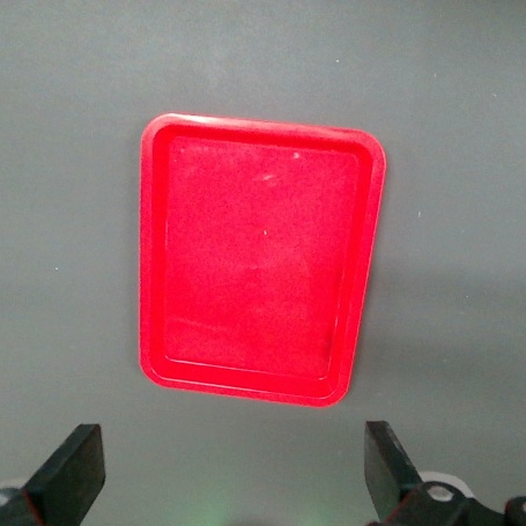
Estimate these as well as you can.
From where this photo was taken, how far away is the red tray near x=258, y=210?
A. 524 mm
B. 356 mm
A
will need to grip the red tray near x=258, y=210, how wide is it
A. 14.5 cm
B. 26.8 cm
B
